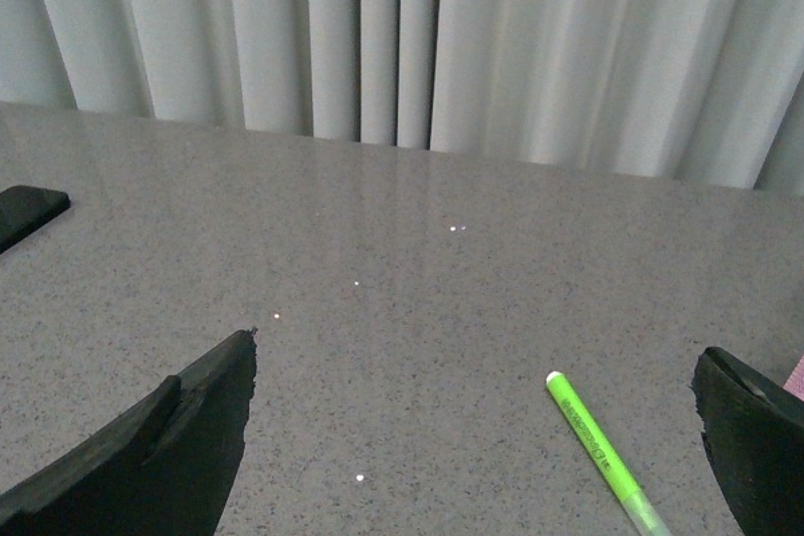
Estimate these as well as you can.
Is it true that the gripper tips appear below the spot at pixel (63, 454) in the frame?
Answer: no
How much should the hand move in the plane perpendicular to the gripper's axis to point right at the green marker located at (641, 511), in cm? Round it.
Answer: right: 12 centimeters, then down: 21 centimeters
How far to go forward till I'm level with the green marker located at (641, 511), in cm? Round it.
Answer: about 10 centimeters
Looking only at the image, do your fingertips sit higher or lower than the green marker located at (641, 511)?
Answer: higher
